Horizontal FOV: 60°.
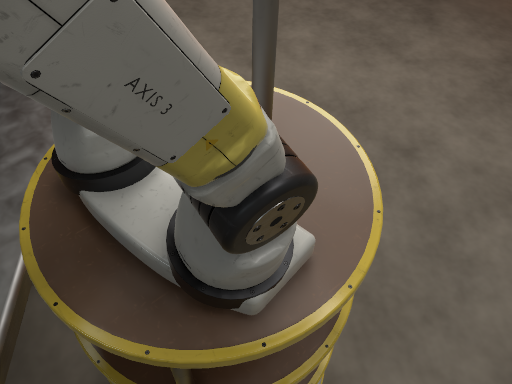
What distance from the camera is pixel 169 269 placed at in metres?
0.577

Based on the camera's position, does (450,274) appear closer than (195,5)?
Yes

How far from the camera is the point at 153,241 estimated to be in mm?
597

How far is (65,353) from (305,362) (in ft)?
3.259

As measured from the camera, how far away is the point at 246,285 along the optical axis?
1.758 ft

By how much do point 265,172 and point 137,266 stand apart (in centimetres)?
32.5

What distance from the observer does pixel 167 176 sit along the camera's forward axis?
26.46 inches

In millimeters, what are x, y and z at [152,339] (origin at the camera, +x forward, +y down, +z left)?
(561, 187, 131)

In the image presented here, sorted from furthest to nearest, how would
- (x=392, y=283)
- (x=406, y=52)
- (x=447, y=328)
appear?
(x=406, y=52) → (x=392, y=283) → (x=447, y=328)

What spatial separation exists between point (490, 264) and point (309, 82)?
1267 millimetres

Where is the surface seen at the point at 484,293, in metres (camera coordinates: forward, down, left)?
(1.605, 0.368, -0.829)

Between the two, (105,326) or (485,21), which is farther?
(485,21)

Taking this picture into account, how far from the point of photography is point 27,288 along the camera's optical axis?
32.78 inches

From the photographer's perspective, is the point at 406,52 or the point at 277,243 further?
the point at 406,52

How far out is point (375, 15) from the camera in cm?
285.4

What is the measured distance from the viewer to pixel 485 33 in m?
2.744

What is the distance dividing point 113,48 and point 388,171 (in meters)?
1.898

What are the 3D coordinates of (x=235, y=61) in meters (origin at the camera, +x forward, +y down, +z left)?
(2.493, -0.735, 0.115)

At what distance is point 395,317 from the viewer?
1538 millimetres

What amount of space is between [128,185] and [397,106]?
75.02 inches

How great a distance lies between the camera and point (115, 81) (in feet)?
0.702

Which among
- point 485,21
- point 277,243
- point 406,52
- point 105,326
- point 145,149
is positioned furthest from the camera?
point 485,21

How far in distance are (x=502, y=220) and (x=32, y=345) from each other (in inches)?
71.83
